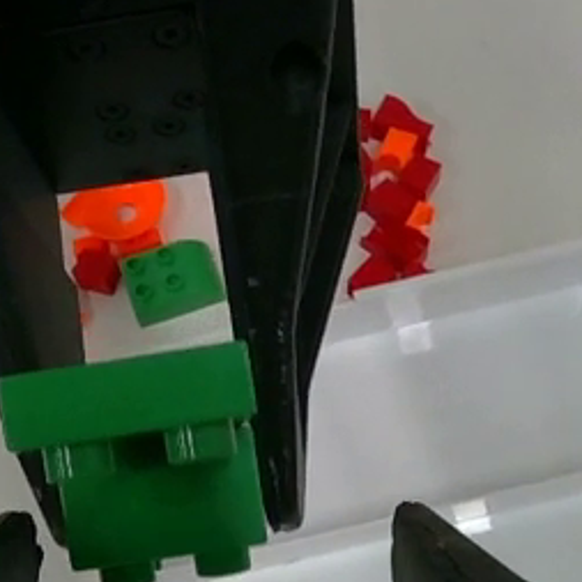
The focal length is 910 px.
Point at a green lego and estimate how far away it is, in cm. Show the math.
Position in the image: (173, 279)
Edge pixels: (162, 246), (183, 314)
Span in pixels = √((183 - 162)² + (314 - 246)²) = 71 px
Actual span ≈ 3.6 cm
Depth = focal length · actual span / span in pixels = 910 · 3.6 / 71 = 46.1 cm
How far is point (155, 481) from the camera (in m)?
0.127
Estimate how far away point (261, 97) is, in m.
0.130
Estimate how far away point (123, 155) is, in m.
0.186
